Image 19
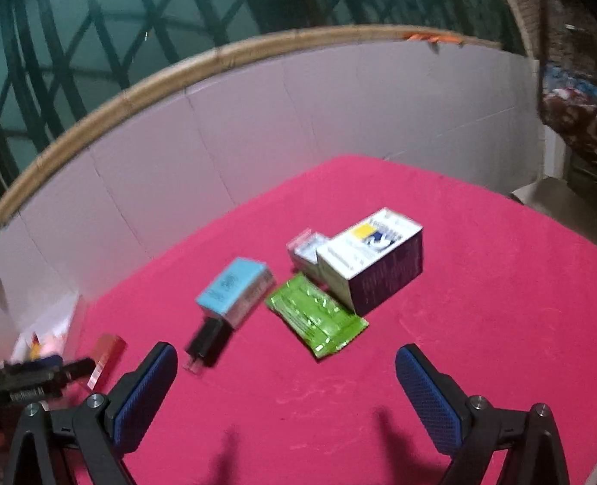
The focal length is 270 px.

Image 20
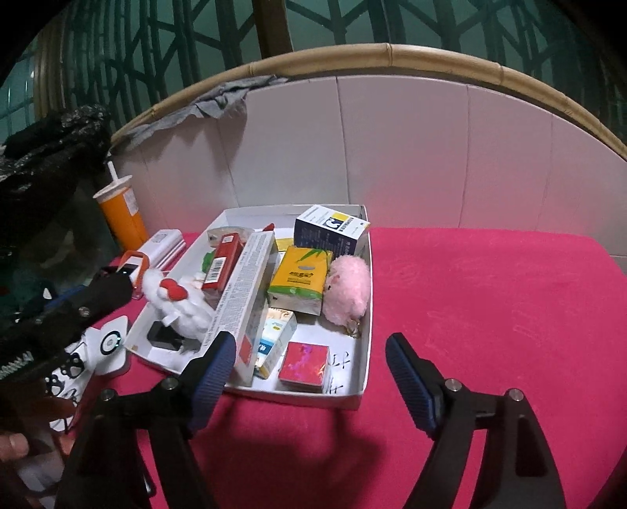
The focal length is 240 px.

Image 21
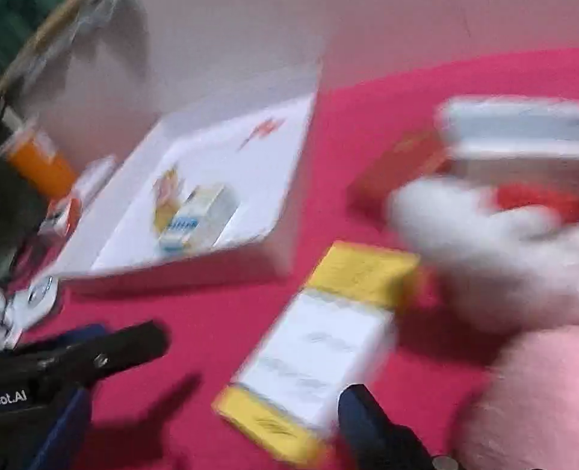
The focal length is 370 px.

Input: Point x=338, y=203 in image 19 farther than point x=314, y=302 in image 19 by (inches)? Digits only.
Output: 5.9
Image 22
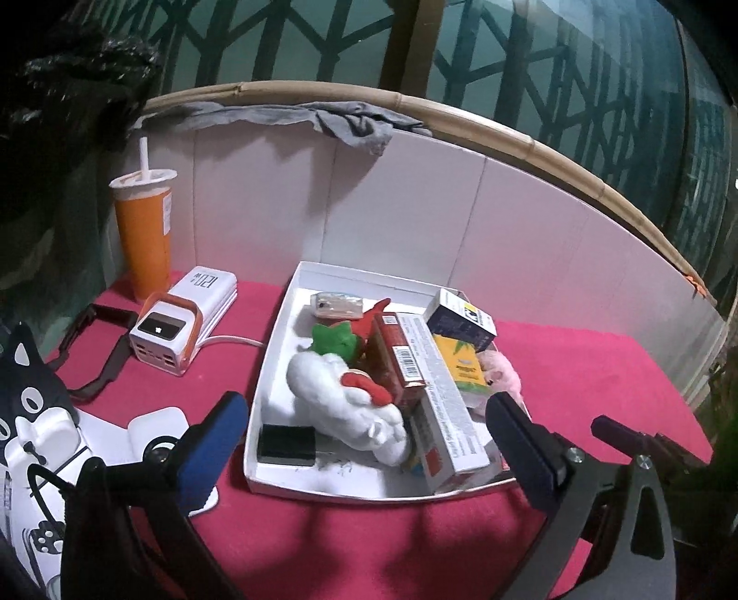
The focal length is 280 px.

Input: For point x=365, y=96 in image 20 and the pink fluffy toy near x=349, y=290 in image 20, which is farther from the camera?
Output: point x=365, y=96 in image 20
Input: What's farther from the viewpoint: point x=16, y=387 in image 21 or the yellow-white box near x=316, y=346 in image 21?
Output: yellow-white box near x=316, y=346 in image 21
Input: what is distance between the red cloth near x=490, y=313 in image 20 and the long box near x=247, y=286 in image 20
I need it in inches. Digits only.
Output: 10.5
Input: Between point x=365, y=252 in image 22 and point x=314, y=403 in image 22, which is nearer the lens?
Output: point x=314, y=403 in image 22
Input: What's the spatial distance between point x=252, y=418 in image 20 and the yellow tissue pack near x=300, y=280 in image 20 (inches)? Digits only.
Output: 5.5
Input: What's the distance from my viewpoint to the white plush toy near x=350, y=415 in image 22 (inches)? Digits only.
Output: 6.7
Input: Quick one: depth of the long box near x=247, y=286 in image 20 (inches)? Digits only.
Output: 8.1
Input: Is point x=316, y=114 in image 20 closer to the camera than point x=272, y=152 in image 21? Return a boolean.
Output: True
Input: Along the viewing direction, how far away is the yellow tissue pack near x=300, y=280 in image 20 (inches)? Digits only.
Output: 9.1
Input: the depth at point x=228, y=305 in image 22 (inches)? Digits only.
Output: 13.0
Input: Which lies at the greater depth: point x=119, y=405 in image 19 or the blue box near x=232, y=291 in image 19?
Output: blue box near x=232, y=291 in image 19
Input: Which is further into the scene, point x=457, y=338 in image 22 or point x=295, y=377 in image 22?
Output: point x=457, y=338 in image 22
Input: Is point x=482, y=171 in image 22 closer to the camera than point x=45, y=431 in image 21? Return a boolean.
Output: False
